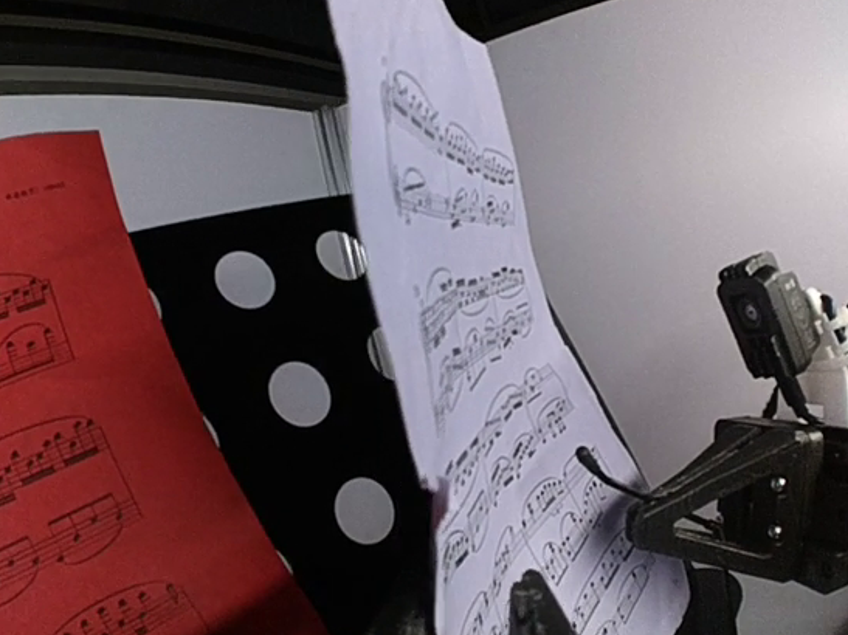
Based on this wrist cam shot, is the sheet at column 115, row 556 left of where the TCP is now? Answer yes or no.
yes
